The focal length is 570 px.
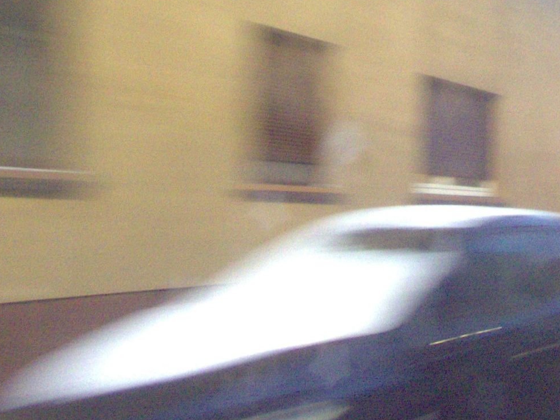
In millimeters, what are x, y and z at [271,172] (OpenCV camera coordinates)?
(-70, -367, 5811)

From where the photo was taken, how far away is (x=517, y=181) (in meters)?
8.08

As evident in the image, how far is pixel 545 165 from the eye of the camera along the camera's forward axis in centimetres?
853

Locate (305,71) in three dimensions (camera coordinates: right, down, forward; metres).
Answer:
(0.28, -1.41, 6.02)

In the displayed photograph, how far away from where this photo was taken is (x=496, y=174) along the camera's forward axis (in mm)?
7917

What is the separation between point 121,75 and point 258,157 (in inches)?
60.0

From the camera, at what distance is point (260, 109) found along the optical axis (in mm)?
5674

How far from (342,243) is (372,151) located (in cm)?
327

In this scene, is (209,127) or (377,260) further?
(209,127)

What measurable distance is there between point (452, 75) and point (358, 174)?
2.11 meters

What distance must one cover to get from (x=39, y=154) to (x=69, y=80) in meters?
0.59

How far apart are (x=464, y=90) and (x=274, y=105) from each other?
316 cm

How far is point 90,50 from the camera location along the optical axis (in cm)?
466

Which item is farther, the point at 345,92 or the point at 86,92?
the point at 345,92

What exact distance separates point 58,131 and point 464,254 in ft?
11.0

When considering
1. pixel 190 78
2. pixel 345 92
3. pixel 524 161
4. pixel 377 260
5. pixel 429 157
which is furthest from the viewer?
pixel 524 161

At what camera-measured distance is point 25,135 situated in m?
4.63

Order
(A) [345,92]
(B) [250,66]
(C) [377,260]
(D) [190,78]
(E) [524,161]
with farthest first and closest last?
(E) [524,161], (A) [345,92], (B) [250,66], (D) [190,78], (C) [377,260]

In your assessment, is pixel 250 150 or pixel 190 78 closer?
pixel 190 78

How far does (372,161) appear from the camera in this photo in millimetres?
6379

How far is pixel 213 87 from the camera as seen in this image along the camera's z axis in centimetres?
524

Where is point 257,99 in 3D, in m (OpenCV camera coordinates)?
(-0.20, -1.04, 5.66)

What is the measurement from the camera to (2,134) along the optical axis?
14.8ft
